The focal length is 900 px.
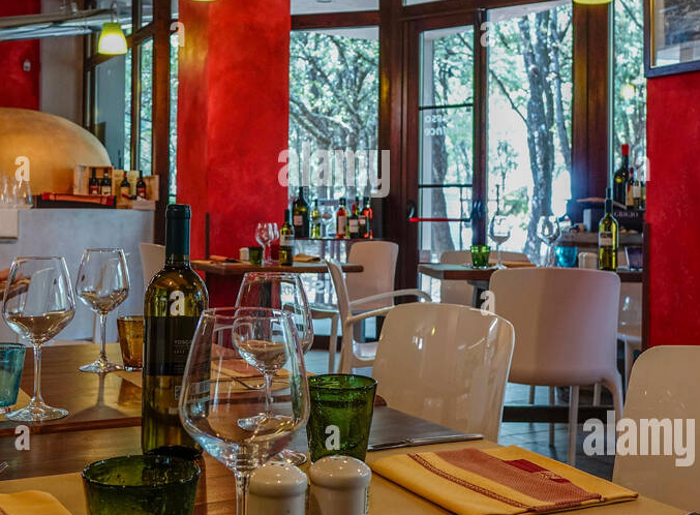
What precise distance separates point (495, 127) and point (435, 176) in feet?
2.01

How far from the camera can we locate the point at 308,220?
21.4 ft

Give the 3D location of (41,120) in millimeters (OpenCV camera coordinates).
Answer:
(-2715, -1208, 7848)

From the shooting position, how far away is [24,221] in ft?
18.6

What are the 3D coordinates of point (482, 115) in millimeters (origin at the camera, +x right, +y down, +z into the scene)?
(954, -1028, 6483)

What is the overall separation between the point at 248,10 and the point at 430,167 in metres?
1.90

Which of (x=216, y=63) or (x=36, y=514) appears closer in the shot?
(x=36, y=514)

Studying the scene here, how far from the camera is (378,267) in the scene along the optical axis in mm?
5336

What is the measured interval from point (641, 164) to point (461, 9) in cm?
188

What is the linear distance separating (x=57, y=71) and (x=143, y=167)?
2.21 m

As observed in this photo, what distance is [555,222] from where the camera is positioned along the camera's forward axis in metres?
5.86

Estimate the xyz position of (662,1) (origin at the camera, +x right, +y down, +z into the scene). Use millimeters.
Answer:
(1044, -857, 3000)

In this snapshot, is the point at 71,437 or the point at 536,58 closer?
the point at 71,437

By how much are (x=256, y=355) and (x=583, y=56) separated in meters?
5.43

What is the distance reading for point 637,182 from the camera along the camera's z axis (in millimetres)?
5110

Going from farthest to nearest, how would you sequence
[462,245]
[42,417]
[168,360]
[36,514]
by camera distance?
[462,245]
[42,417]
[168,360]
[36,514]

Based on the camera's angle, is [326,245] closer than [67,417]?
No

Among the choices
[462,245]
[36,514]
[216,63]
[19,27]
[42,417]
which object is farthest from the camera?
[19,27]

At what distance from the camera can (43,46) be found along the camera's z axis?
362 inches

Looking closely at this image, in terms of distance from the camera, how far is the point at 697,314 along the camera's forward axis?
286 centimetres

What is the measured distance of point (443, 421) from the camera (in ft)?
5.49

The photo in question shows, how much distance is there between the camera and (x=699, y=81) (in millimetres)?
2866

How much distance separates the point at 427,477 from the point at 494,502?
98 mm
